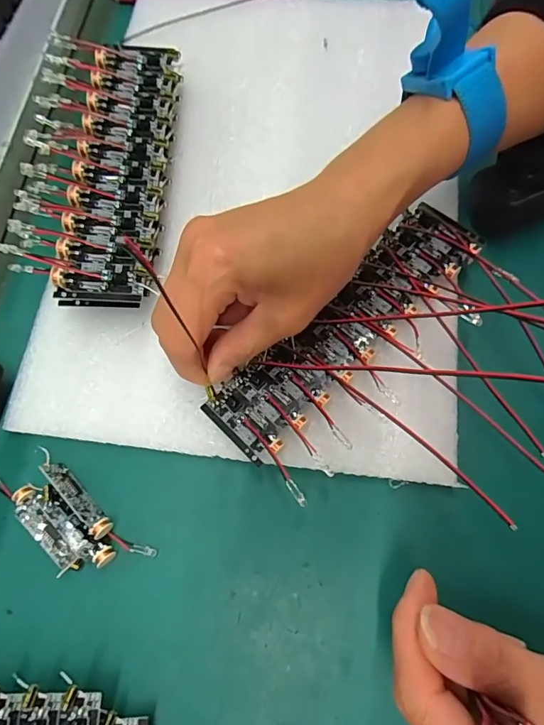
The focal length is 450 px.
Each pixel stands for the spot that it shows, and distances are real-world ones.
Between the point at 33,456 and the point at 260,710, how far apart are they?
0.15 metres

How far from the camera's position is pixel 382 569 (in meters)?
0.20

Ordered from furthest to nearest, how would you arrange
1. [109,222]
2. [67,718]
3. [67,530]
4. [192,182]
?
[192,182]
[109,222]
[67,530]
[67,718]

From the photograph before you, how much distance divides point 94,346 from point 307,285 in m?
0.12

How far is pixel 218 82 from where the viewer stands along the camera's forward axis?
29.7 cm

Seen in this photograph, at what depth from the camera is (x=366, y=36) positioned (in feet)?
1.00

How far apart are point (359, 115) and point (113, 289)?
184mm

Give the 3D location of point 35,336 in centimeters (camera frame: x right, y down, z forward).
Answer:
(-12.5, -1.3, 23.7)

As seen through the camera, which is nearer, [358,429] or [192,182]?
[358,429]

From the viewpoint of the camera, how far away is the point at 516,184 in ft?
0.74

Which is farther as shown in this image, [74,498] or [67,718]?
[74,498]

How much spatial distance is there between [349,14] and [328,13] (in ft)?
0.05

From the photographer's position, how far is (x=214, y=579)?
7.86 inches

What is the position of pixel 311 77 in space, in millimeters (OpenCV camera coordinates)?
(25, -179, 293)

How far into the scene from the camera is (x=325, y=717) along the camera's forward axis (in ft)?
0.58

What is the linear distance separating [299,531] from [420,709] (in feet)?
0.28

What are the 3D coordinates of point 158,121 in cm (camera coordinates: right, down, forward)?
(-6.2, -13.0, 25.1)

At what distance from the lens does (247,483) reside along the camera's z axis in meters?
0.21

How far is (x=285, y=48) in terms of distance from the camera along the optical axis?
303mm

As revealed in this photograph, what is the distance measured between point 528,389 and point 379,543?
108 millimetres

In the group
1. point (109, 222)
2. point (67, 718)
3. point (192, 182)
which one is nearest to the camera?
point (67, 718)

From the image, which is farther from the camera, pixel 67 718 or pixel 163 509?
pixel 163 509

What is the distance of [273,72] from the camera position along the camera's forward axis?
296mm
